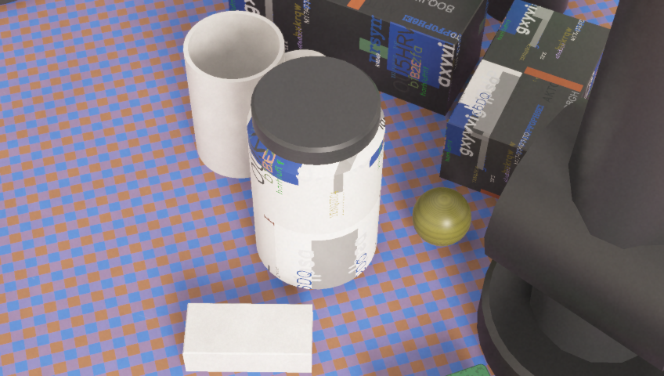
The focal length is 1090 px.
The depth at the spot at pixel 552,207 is 58.0 centimetres.
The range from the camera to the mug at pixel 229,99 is 71.3 centimetres.
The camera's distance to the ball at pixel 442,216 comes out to 71.5 centimetres.
